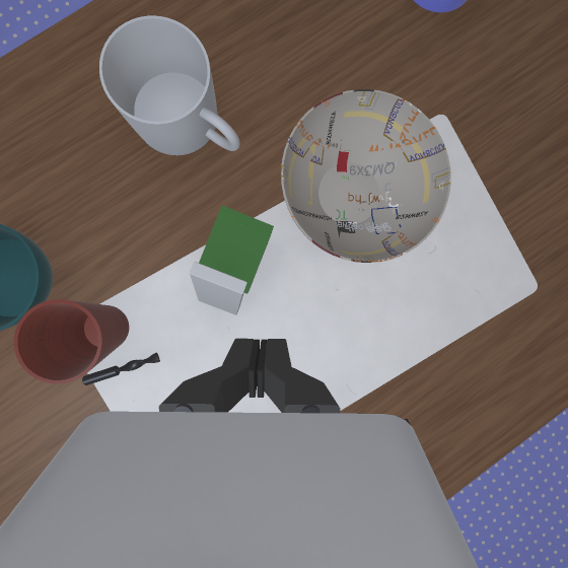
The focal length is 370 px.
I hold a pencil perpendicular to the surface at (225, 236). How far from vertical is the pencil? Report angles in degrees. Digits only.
0

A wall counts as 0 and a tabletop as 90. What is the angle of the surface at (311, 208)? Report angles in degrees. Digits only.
45

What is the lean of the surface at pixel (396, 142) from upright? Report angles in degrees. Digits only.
36

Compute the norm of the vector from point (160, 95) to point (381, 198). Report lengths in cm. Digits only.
26.9

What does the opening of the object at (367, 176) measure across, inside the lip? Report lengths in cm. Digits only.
16.1

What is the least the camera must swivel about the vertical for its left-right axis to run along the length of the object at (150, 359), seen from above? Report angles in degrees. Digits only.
18

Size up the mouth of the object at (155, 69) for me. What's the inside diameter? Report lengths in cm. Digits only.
9.1

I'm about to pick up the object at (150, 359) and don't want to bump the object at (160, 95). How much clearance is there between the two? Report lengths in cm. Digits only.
21.7

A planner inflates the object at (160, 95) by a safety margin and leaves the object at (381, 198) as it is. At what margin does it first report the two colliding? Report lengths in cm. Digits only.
4.8

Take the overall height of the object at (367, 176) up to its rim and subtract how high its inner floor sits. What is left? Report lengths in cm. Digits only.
6.9

